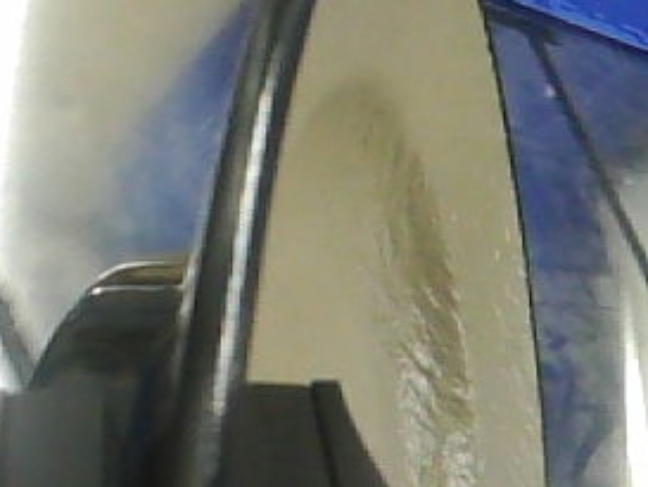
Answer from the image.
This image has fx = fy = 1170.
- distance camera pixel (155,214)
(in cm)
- roughly 49.1 cm
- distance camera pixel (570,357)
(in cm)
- roughly 63.4 cm
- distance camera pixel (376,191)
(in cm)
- roughly 19.9 cm
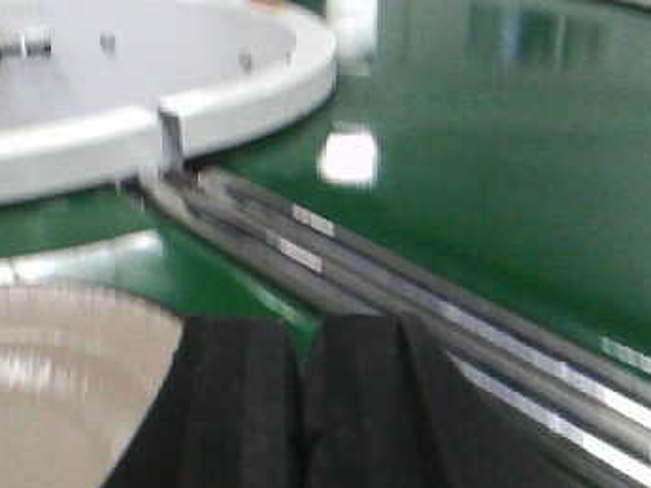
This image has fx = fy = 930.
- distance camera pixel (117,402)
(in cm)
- roughly 36.8 cm
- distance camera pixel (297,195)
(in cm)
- roughly 63.6 cm
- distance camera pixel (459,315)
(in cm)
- roughly 48.8 cm
